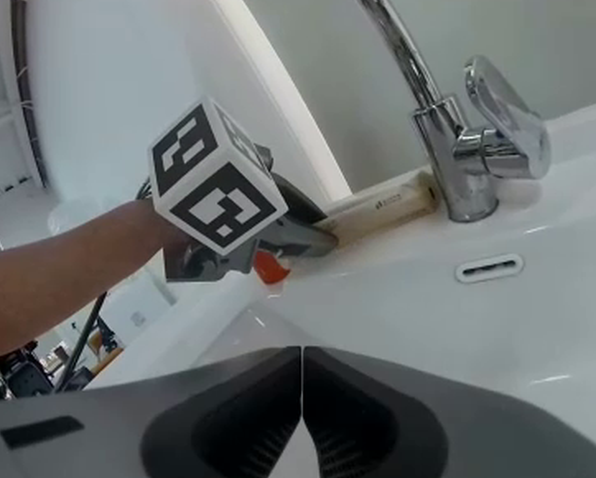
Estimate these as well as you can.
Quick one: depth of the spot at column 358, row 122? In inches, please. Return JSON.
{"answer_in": 15.7}
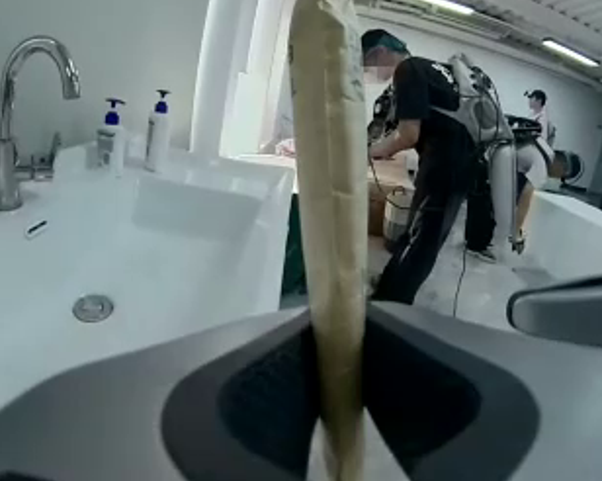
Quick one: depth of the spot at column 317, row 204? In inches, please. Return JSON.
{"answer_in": 3.7}
